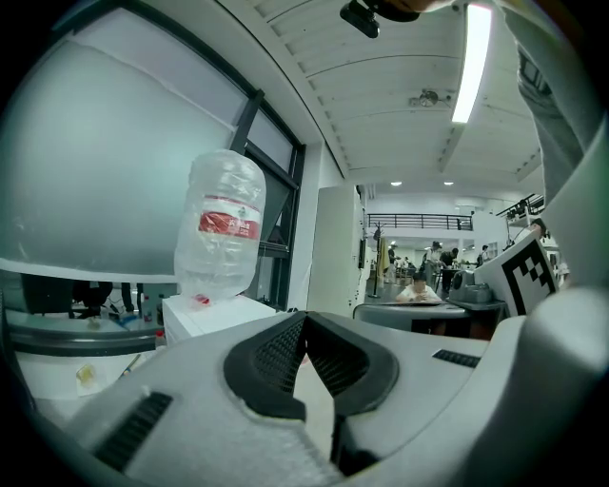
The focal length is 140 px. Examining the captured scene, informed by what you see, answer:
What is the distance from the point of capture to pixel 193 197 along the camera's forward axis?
0.326m

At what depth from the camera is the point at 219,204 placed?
0.340 m

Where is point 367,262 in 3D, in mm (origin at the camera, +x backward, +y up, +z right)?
(-2066, -341, 973)

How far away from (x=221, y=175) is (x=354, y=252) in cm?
136.7

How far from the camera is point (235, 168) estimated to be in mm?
353

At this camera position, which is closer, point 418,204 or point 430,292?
point 430,292

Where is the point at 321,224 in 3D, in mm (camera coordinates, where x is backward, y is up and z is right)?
(-1526, 179, 186)

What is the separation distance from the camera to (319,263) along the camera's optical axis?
1459 millimetres

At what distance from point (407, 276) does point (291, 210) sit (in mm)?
5498

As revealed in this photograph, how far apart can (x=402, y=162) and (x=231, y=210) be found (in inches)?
118.18

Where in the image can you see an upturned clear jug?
(220, 228)

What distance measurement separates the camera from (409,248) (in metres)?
6.558

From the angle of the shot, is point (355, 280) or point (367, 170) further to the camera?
point (367, 170)

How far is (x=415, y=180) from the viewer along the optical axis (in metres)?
2.161

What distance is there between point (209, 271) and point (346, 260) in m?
1.210

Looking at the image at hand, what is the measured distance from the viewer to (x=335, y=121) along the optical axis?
63.49 inches

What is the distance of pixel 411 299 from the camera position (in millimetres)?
1482

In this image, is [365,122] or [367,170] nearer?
[365,122]
